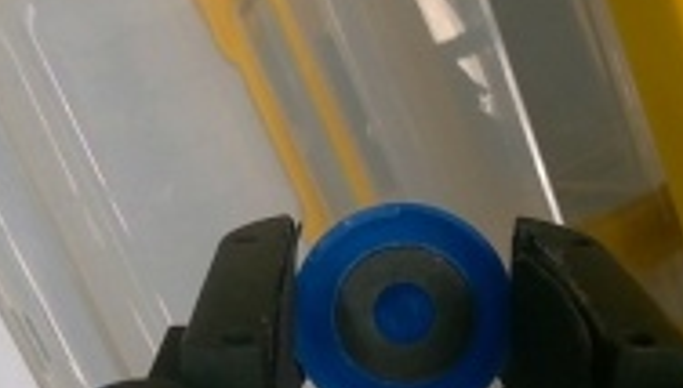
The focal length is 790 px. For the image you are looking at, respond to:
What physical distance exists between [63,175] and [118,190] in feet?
0.086

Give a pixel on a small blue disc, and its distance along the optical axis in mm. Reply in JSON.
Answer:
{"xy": [405, 313], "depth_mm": 89}

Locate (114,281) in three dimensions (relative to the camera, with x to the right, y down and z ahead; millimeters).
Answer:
(-112, 43, 387)

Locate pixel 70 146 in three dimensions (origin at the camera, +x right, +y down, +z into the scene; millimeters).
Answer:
(-129, -22, 380)

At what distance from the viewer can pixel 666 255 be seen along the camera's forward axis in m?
0.217

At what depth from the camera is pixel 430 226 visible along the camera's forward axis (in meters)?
0.090

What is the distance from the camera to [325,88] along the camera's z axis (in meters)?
0.290

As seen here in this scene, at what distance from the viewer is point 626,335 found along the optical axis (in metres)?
0.076

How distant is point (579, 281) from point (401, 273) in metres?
0.020

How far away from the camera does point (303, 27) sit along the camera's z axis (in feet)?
0.934

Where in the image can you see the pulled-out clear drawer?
[118, 172]

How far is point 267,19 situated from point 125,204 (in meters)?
0.132

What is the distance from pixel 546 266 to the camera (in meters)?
0.091

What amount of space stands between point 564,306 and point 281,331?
0.031 m

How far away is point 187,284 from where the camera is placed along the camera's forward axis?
1.300 ft

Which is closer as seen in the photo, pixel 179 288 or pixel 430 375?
pixel 430 375

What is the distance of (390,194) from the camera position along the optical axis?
291mm
